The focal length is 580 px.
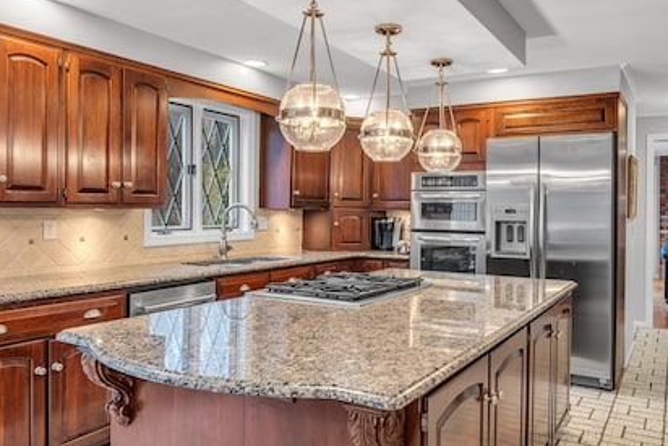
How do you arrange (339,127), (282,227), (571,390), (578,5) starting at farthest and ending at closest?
1. (282,227)
2. (571,390)
3. (578,5)
4. (339,127)

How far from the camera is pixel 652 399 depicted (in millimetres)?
3999

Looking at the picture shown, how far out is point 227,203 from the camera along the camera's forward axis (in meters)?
5.01

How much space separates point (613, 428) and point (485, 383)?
2.04 m

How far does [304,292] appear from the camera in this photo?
264cm

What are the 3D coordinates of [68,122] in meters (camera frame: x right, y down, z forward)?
(-1.46, -0.56, 3.31)

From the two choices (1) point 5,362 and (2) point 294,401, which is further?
(1) point 5,362

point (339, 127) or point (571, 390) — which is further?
point (571, 390)

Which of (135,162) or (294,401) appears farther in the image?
(135,162)

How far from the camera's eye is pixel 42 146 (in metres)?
3.19

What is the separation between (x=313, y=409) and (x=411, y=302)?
1061 mm

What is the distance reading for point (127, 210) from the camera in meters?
3.95

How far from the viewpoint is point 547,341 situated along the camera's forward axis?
280 cm

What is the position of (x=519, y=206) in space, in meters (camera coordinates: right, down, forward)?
(1.46, -0.13, 4.48)

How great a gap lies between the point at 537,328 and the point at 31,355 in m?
2.33

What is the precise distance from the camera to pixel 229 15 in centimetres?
336

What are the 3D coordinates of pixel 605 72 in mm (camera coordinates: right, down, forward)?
(2047, -1136, 4237)

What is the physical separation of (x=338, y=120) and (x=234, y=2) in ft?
3.82

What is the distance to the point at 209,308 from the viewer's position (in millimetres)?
2397

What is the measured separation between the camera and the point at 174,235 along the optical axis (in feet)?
14.4

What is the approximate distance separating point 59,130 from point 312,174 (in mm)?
2413

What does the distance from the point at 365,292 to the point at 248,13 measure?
1.77 meters

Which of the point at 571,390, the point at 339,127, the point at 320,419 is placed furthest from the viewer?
the point at 571,390
